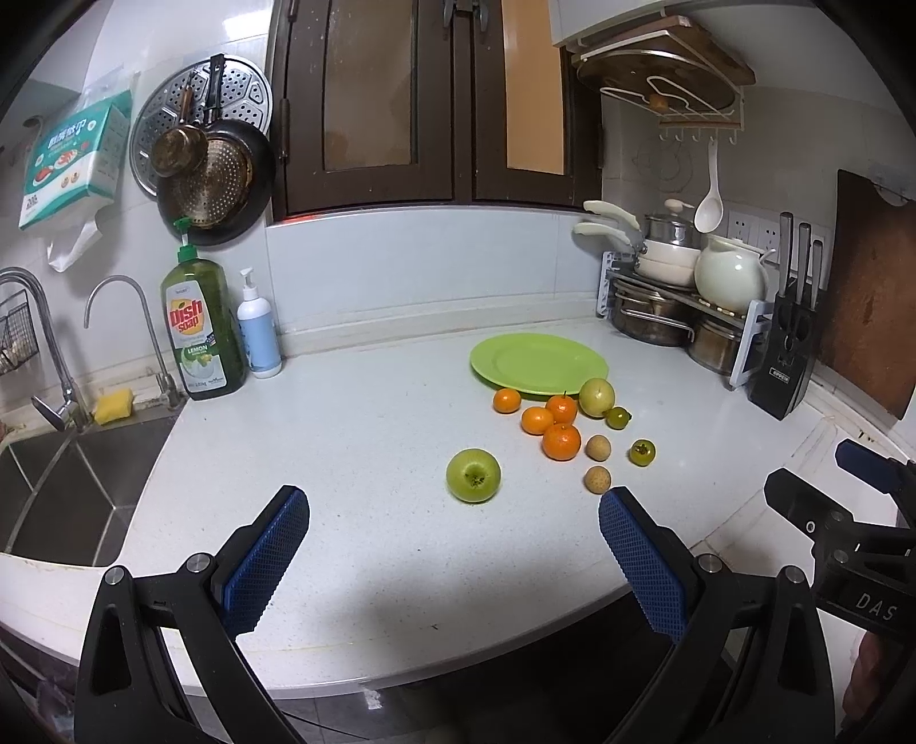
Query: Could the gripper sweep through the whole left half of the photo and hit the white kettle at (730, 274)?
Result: no
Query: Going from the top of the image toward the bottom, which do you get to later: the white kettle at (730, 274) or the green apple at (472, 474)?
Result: the green apple
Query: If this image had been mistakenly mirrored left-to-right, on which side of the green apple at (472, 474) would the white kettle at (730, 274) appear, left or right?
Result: left
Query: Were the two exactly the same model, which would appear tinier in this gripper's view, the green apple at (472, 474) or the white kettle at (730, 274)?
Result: the white kettle
